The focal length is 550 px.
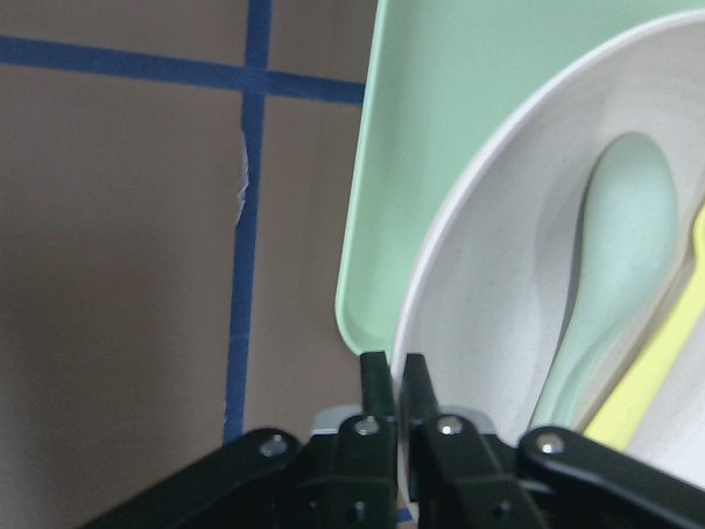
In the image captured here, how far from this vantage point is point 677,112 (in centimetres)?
17.3

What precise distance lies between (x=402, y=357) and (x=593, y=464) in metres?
0.059

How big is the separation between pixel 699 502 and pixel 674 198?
0.386ft

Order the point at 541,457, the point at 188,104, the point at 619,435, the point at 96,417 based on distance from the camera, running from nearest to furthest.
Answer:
1. the point at 541,457
2. the point at 619,435
3. the point at 188,104
4. the point at 96,417

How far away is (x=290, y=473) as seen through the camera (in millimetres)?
101

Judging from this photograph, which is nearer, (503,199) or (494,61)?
(503,199)

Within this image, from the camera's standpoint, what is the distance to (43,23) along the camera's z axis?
0.205 meters

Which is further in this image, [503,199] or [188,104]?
[188,104]

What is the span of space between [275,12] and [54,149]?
10.7 centimetres

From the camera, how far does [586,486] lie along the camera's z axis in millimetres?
98

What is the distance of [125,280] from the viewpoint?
0.792 ft

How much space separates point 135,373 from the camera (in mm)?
255

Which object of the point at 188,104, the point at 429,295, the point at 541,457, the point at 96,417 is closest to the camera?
the point at 541,457

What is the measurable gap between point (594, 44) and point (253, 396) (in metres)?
0.257

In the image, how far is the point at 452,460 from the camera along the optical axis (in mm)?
103

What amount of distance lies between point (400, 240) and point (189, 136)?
11.4cm

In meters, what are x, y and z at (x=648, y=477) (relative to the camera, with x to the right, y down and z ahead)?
(0.052, 0.038, 0.097)

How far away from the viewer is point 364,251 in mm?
275

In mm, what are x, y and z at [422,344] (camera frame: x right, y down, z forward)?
(21, 24, 164)

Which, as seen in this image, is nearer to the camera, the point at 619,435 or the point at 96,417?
the point at 619,435

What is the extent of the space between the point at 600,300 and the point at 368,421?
4.11 inches

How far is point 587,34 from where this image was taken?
283 millimetres

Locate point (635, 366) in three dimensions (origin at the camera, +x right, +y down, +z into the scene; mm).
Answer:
(100, 36, 193)
